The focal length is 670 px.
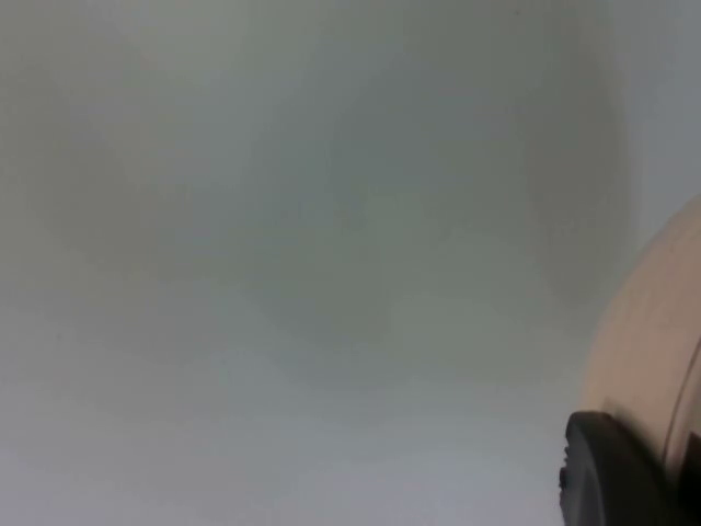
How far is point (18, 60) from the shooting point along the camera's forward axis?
212 millimetres

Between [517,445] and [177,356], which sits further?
[517,445]

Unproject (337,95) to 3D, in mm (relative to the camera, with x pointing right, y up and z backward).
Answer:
(-6, 62, -234)

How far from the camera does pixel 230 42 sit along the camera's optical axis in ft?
0.740

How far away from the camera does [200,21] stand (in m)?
0.223

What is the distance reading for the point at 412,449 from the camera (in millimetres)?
246

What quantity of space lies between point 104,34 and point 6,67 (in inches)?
1.25

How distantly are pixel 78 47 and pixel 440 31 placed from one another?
122 millimetres

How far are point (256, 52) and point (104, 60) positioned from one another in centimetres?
4.9

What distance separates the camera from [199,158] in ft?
0.739

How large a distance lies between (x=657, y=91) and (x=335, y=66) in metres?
0.126

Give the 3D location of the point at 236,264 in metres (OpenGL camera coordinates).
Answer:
(-0.041, 0.004, -0.229)

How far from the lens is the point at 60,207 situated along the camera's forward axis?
0.711 ft

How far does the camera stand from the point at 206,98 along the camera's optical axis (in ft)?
0.737

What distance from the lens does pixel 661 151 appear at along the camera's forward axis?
26.2cm

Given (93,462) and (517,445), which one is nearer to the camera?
(93,462)

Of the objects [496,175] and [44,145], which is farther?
[496,175]

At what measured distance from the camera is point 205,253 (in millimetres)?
227

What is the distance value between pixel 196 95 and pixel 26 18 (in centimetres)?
5.6

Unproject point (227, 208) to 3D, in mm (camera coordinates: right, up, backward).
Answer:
(-43, 22, -228)

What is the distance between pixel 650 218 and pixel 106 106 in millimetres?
201
